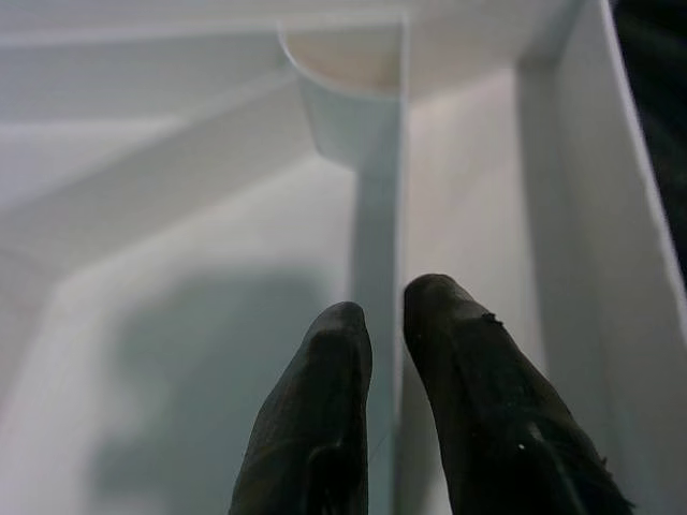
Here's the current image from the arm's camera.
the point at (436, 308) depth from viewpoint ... 8.4 cm
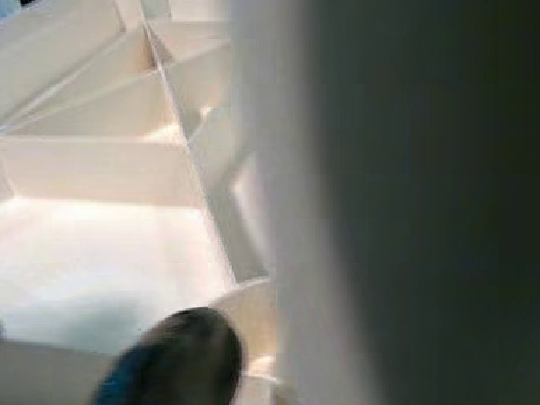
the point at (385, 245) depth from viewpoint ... 5.8 cm
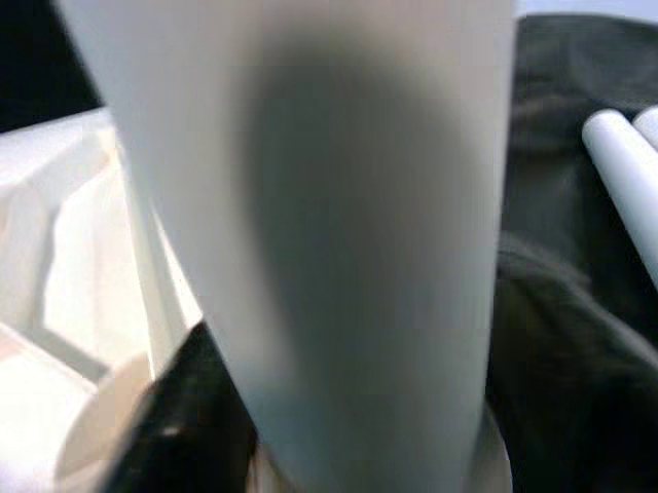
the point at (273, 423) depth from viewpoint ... 6.1 cm
